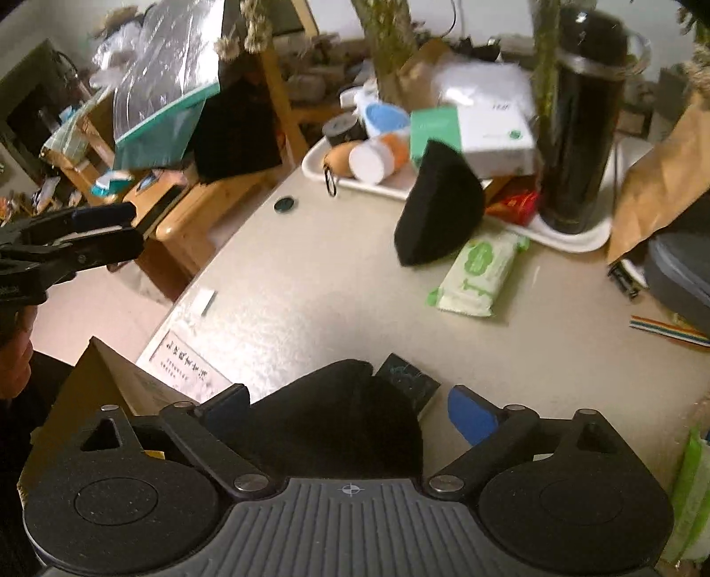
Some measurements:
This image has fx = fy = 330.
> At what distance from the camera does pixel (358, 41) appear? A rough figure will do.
Maybe 83cm.
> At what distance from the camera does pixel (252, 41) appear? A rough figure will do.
Maybe 25cm.
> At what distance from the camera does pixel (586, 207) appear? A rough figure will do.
Maybe 27cm.
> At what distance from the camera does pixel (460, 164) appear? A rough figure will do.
Maybe 25cm.
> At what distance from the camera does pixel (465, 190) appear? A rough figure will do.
Maybe 27cm.
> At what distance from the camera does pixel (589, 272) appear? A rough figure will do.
Maybe 28cm.
